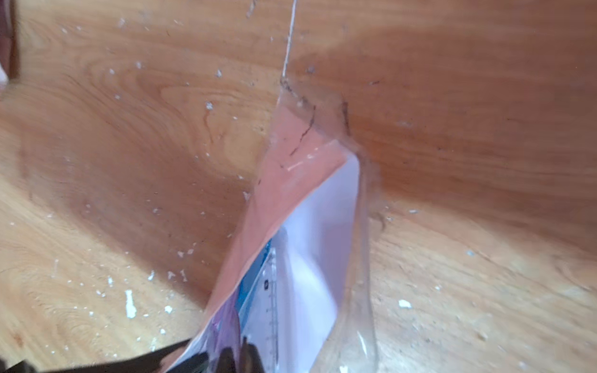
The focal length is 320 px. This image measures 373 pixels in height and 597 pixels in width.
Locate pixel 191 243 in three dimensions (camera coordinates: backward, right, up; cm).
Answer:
(-19.6, -6.9, -3.4)

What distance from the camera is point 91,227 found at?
227mm

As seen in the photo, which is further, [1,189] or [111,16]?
[1,189]

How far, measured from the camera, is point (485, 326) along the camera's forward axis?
0.491 feet

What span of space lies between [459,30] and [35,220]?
331mm

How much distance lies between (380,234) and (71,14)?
0.863ft

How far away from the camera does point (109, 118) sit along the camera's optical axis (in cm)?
21.2

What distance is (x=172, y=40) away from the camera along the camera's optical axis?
7.44 inches

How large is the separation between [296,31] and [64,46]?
0.638 ft

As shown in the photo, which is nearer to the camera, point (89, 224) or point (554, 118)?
point (554, 118)

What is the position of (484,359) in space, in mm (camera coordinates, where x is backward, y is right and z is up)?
(-151, 75, -67)

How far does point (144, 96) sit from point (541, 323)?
22.9 cm

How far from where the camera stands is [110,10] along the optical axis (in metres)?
0.204

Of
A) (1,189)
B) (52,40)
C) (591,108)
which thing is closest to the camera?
(591,108)

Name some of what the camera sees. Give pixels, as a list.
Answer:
- ruler (270,294)

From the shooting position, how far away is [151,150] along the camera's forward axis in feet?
0.660

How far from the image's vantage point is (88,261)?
0.231 metres

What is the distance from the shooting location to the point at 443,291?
0.153 m
